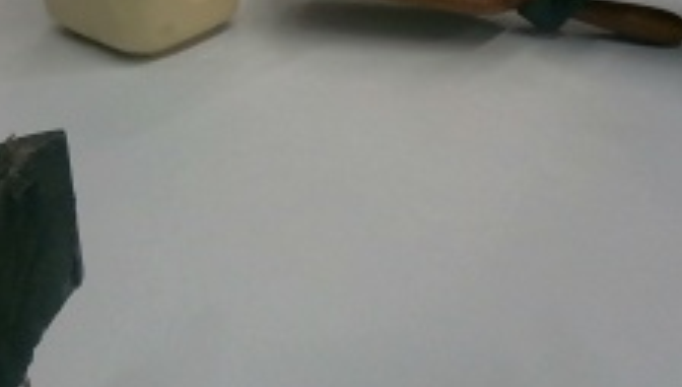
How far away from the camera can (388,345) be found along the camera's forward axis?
19.7 cm

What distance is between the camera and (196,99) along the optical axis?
299 millimetres

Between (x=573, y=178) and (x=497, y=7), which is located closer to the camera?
(x=573, y=178)

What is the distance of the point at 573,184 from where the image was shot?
266mm

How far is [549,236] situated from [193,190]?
13.2 centimetres

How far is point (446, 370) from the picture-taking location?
19.2 centimetres

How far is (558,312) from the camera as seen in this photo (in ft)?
0.69

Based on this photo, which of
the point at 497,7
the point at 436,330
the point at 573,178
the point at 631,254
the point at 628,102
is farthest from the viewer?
the point at 497,7

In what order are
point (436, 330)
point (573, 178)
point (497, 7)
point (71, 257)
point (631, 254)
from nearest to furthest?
point (71, 257) < point (436, 330) < point (631, 254) < point (573, 178) < point (497, 7)

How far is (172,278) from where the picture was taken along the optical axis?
0.21 m

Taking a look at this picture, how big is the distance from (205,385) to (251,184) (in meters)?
0.09

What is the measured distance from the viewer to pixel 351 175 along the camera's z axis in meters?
0.26

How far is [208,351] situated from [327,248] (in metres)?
0.06

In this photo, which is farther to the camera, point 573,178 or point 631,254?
point 573,178

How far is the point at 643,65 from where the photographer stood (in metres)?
0.36

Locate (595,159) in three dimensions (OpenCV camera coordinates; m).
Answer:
(0.109, -0.015, 0.281)

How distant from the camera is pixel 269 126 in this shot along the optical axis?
28.5 cm

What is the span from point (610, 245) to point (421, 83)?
4.93 inches

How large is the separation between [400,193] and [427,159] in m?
0.03

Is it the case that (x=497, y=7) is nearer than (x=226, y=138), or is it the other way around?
(x=226, y=138)

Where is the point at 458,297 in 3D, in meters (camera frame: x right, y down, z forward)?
(0.037, 0.033, 0.214)

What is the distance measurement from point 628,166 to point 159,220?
0.629 feet

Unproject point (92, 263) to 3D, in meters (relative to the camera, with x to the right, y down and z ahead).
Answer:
(-0.080, 0.022, 0.215)
